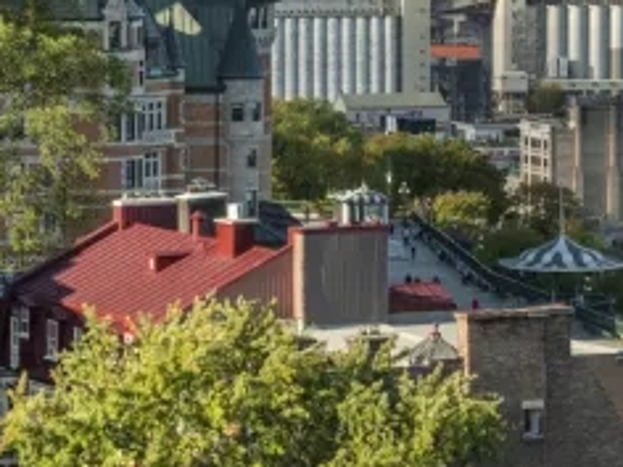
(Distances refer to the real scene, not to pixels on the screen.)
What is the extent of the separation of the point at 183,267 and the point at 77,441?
37.7 feet

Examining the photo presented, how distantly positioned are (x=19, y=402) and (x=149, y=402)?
3192 mm

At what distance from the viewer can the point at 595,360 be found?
207 feet

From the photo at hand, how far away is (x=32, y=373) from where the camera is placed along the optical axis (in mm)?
65143

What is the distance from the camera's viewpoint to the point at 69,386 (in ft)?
184

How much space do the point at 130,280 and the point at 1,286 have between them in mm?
3050

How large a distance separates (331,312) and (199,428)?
878 cm

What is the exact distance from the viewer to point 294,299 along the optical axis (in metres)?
63.0

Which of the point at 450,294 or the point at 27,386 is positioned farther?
the point at 450,294

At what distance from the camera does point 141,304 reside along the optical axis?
2567 inches

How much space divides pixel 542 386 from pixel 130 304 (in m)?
6.70

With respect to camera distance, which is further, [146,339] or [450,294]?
[450,294]

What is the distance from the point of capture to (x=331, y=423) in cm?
5488

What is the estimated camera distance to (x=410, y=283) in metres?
73.0

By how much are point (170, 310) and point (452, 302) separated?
503 inches

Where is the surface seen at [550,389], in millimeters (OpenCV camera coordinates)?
(3083, 2012, 62009)

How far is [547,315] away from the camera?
61482mm

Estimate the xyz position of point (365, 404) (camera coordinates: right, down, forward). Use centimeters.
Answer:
(61, 195, 5433)

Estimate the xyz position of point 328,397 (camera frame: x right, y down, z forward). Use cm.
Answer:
(19, 188, 5493)

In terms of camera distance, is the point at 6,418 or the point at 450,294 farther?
the point at 450,294

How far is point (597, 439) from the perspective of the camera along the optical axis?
204ft
